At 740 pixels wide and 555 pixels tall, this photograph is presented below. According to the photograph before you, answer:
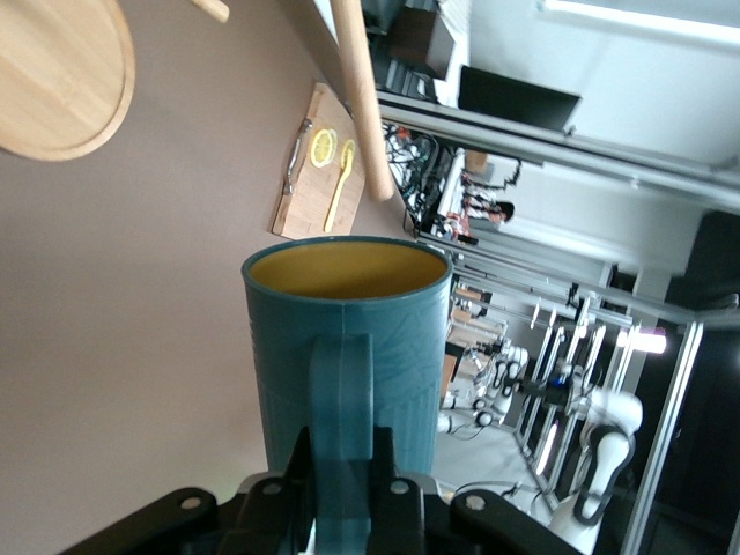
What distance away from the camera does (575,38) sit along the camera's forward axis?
2.720m

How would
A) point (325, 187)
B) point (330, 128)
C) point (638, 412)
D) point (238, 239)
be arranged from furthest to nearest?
point (638, 412) → point (325, 187) → point (330, 128) → point (238, 239)

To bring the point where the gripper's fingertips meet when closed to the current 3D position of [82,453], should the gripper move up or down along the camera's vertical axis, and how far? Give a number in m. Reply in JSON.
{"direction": "down", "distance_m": 0.108}

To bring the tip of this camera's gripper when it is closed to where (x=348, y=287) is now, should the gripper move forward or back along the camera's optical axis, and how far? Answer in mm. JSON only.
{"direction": "forward", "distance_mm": 49}

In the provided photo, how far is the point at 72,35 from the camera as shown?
305 mm

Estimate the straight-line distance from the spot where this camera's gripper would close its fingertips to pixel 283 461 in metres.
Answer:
0.030

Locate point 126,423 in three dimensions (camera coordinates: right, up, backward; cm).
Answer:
(-27.3, -15.6, -49.2)

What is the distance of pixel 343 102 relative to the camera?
753mm

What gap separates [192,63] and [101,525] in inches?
20.07

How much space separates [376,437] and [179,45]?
0.408m

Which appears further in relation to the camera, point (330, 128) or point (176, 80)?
point (330, 128)

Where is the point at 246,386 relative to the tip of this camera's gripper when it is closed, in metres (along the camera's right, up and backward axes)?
(-0.206, -0.116, -0.601)

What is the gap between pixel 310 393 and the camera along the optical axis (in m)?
0.127

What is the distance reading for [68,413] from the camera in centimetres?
41.0

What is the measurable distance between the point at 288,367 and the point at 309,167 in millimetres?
587

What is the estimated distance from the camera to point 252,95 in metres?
0.529

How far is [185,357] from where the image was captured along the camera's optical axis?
1.847ft

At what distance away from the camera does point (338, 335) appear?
141 mm

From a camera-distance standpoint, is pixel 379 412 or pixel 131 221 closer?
pixel 379 412

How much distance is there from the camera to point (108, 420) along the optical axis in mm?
461

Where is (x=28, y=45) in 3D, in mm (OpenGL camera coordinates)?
(-218, 149, -281)

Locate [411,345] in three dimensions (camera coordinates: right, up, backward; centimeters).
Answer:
(1.2, -2.1, -15.0)

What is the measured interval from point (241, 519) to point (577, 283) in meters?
1.829

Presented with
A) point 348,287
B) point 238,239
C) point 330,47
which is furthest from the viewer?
point 330,47

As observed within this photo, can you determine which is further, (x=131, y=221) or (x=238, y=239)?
(x=238, y=239)

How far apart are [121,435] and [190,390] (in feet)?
0.368

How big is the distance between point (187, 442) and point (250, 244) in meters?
0.293
